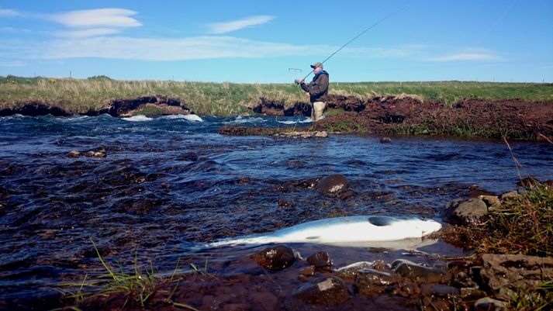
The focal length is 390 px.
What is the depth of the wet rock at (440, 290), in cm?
284.4
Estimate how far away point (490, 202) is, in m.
4.50
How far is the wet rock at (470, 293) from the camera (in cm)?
274.2
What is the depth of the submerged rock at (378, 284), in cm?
301.4
